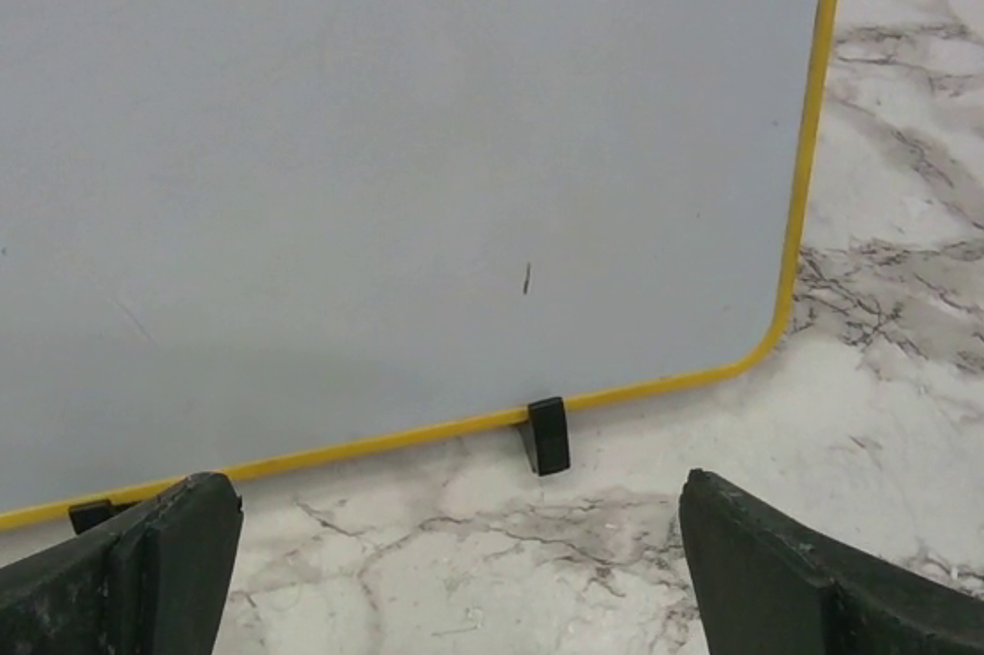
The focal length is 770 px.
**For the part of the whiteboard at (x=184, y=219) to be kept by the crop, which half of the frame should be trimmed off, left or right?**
Right.

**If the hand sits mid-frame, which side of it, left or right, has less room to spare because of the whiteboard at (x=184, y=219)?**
Left.

